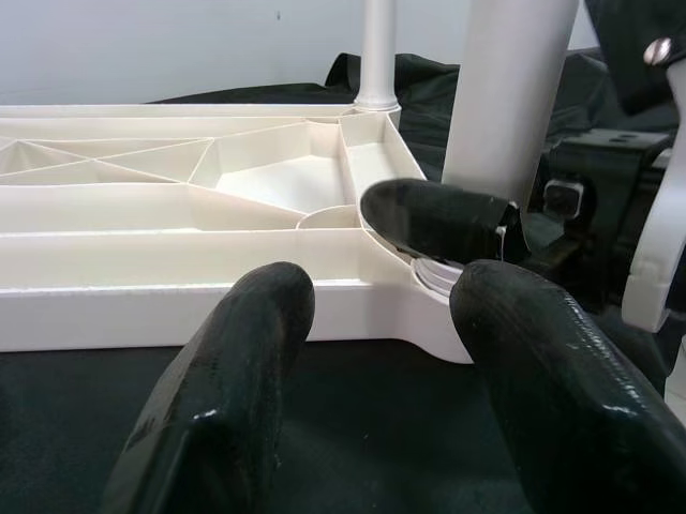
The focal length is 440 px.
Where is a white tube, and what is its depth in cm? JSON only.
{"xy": [518, 38], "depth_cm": 13.5}
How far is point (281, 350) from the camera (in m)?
0.076
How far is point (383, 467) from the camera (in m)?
0.158
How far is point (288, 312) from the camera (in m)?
0.083
